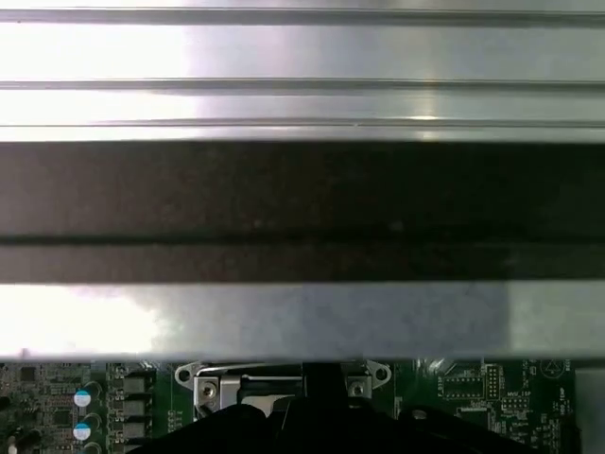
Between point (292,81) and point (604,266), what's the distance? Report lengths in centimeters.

About 16.6 cm, straight-line.

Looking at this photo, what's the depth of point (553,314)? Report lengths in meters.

0.111 m, roughly.

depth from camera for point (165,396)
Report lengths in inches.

The depth is 7.0 in.

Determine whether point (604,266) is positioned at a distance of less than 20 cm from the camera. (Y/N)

Y

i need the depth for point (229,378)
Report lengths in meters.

Roughly 0.173 m from the viewpoint.

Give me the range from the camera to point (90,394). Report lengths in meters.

Somewhere near 0.171 m.

